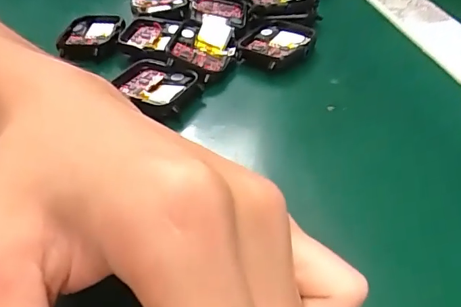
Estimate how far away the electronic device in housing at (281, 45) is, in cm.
26.3
